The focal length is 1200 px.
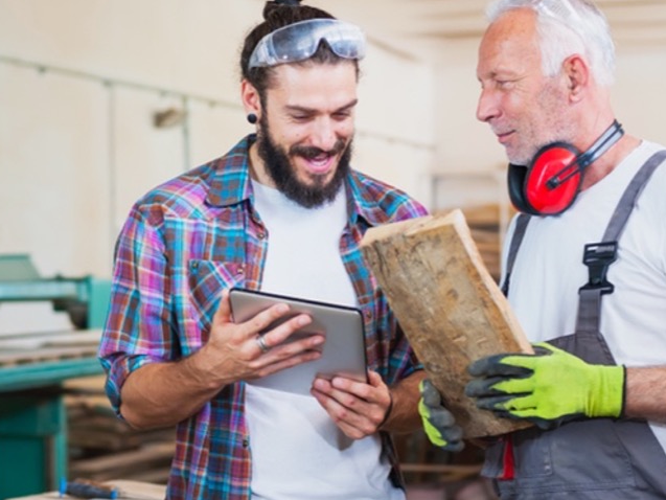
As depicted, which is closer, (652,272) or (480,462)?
(652,272)

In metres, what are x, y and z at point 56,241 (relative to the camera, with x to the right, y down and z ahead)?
(-1.62, -0.05, 7.04)

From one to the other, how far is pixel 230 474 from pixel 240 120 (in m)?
7.01

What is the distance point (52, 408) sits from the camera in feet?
15.6

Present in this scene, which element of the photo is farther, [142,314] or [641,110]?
[641,110]

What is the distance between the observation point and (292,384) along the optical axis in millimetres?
2017

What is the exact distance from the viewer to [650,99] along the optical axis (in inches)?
479

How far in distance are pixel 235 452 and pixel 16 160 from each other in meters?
5.01

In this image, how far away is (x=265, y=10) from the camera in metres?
2.19

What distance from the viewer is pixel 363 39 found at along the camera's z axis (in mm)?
2151

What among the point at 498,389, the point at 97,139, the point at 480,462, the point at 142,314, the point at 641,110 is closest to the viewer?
the point at 498,389

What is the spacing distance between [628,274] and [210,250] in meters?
0.72

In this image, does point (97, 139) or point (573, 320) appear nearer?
point (573, 320)

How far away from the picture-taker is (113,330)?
2.03 metres

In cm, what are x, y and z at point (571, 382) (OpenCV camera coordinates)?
(34, 19, 169)

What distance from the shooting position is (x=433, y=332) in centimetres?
175

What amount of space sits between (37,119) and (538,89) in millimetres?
5356

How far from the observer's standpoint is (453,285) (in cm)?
167

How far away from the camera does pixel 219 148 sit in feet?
28.5

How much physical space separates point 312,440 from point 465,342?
16.5 inches

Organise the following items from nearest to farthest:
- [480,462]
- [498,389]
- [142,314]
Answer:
[498,389] < [142,314] < [480,462]

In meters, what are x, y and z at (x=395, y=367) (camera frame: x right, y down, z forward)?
(0.11, 0.21, 2.19)

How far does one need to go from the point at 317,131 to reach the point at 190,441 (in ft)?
1.90
